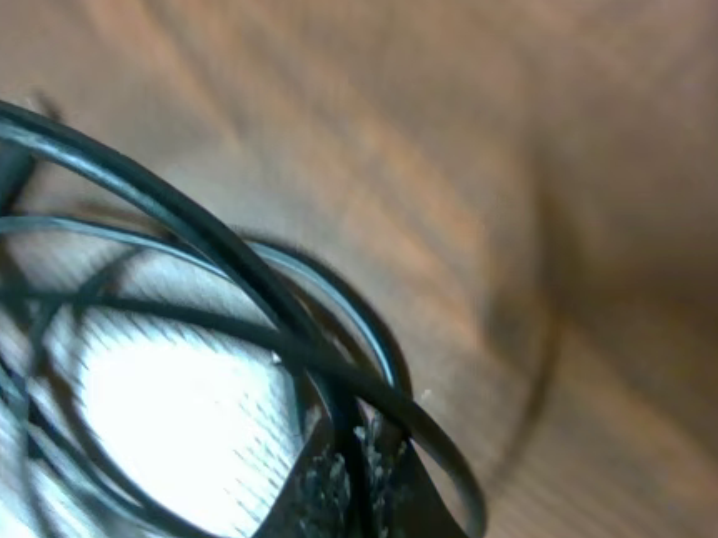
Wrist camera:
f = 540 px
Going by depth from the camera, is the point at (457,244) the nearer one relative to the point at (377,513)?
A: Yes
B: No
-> B: No
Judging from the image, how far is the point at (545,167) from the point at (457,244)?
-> 0.031 meters.
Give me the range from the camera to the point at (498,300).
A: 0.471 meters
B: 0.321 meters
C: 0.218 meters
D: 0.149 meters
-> D: 0.149 meters
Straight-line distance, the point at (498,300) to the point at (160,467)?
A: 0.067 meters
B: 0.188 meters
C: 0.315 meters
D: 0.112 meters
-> D: 0.112 meters
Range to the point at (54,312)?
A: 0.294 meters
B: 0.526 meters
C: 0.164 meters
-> C: 0.164 meters
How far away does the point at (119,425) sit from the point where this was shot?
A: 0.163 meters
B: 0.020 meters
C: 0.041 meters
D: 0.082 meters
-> A: 0.163 meters
